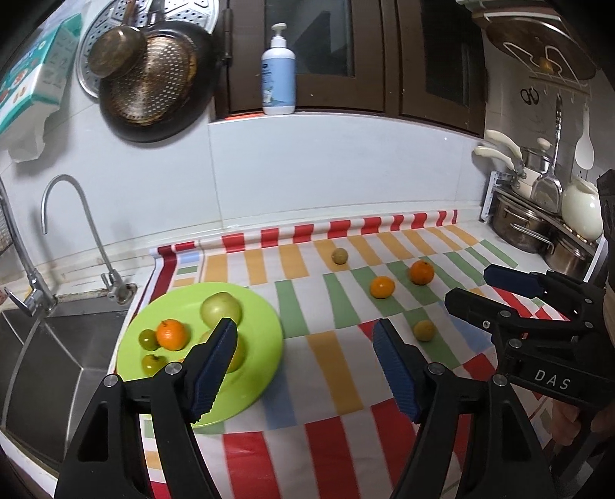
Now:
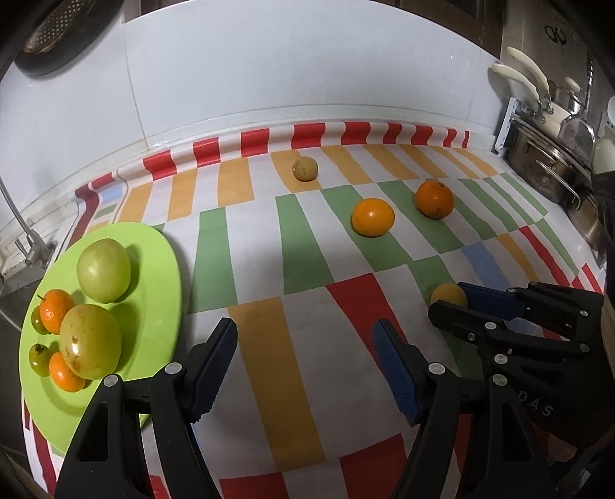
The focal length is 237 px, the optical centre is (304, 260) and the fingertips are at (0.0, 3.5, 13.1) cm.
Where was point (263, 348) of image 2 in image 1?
[327, 355]
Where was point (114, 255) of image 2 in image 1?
[234, 303]
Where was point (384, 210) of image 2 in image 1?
[388, 283]
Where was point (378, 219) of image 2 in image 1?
[385, 288]
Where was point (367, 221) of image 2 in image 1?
[378, 289]
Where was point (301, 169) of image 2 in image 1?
[338, 257]
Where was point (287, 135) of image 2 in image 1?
[325, 229]
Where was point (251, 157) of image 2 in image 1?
[300, 244]
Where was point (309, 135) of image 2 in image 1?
[339, 229]
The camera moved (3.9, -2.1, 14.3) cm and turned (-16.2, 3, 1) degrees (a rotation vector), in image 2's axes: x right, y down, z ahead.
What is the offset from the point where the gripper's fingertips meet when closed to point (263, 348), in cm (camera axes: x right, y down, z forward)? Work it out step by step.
In image 1: (327, 355)
Lens distortion: small
Corrected for the turn = (327, 355) rotated by (16.2, -3, -1) degrees = (314, 283)
Shift in y = 283 - 348 = -65 px
Pixels from centre = 283 - 260 = 23 px
Depth = (focal length × move down - pixels from centre × move ahead) / shift = (237 × (-2.1) - 23 × 14.3) / (-65) = (-497.7 - 328.9) / (-65) = -826.6 / (-65) = 12.7 cm
Right of the camera ≈ -2.4 cm
Down from the camera ≈ 5.0 cm
Offset = (right, down, depth) - fingertips = (-2.4, 5.0, 12.7) - (0.0, 3.5, 13.1) = (-2.4, 1.5, -0.4) cm
Between the fingers? maybe
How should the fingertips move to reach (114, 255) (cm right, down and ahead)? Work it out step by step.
In image 1: (234, 303)
Lens distortion: too large to triangulate
Depth by eye ≈ 13.2 cm
Right of the camera ≈ -14.0 cm
Down from the camera ≈ -0.4 cm
Offset = (right, down, depth) - fingertips = (-14.0, -0.4, 13.2) - (0.0, 3.5, 13.1) = (-14.0, -3.9, 0.1) cm
Between the fingers? no
